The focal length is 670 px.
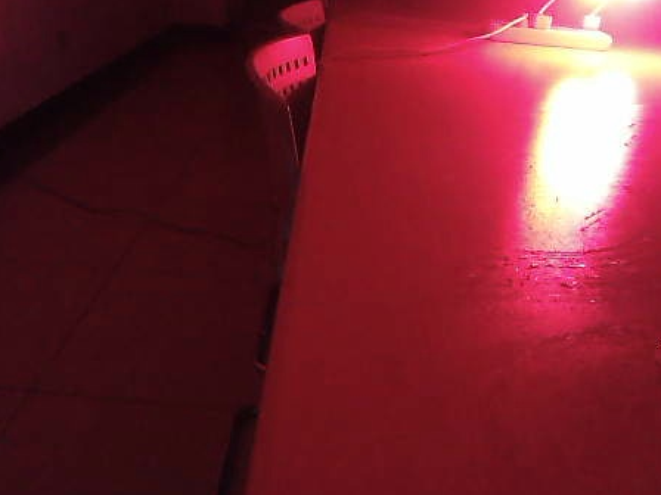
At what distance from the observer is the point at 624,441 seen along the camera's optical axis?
0.35 metres

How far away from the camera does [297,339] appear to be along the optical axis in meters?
0.41

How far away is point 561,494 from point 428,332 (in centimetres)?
13.7

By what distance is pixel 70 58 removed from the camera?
114.65 inches

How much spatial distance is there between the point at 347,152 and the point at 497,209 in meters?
0.19

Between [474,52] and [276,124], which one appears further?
[474,52]

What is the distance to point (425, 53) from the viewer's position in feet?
4.10

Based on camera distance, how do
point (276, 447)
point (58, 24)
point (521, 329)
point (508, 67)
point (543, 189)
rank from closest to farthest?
point (276, 447) → point (521, 329) → point (543, 189) → point (508, 67) → point (58, 24)

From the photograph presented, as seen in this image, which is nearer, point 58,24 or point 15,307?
point 15,307

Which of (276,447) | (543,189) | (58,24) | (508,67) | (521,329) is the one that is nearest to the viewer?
(276,447)

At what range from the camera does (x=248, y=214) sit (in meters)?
2.15

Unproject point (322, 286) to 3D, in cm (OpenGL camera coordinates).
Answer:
(-0.6, -2.8, -47.1)

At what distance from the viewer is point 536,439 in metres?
0.35

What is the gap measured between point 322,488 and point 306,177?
39.7 cm

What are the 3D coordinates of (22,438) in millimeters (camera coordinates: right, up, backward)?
(-568, -353, -1195)

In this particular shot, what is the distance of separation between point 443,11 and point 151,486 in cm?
125.0

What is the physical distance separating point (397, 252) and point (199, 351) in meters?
1.04

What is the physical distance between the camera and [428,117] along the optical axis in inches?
34.59

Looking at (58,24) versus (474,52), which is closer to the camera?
(474,52)

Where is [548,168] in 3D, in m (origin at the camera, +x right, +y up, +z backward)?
(0.230, 0.083, -0.732)

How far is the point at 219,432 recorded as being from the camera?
1.25 meters

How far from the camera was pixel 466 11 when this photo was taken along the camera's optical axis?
5.403 feet

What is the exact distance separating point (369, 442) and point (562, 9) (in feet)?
5.24
